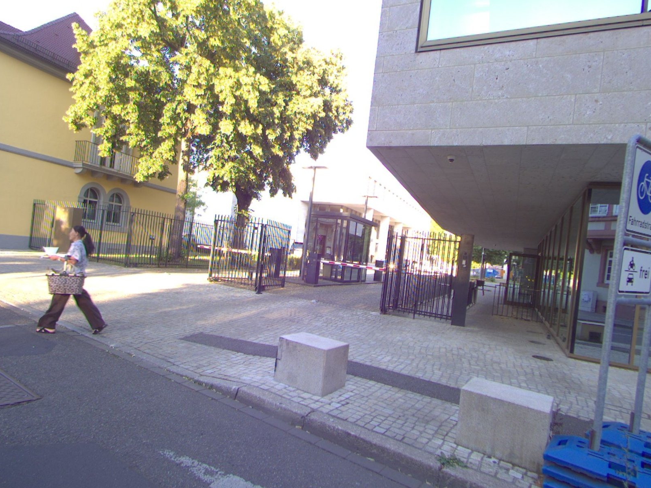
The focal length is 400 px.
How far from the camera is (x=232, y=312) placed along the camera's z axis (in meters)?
8.45

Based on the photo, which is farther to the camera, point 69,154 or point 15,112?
point 69,154

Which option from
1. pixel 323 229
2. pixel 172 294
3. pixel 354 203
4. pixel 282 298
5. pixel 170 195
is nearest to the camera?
pixel 172 294

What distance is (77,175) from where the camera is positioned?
18947 mm

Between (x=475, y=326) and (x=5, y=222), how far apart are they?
18.3 metres

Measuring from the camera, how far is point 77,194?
19.1m

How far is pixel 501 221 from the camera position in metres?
13.2

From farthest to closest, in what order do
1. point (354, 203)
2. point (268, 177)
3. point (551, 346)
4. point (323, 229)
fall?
point (354, 203) → point (323, 229) → point (268, 177) → point (551, 346)

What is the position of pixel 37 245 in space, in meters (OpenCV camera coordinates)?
(-12.81, 0.07, 17.43)

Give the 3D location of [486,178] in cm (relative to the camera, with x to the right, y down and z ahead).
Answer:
(296, -116, 755)

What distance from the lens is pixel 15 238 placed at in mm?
16640

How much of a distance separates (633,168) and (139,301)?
871cm

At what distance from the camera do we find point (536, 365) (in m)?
6.31

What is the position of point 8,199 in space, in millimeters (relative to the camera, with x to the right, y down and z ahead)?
(-13150, -1784, 16310)

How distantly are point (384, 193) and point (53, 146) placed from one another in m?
49.3

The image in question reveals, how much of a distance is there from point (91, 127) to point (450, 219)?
14367 millimetres

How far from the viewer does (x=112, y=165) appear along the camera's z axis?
2189 centimetres

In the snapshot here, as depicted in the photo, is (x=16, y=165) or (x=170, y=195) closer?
(x=16, y=165)

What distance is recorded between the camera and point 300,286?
1473 cm

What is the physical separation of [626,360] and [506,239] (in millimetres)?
12842

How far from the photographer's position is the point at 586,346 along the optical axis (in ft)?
31.2

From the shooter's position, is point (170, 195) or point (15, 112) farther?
point (170, 195)

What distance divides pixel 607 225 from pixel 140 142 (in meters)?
21.9
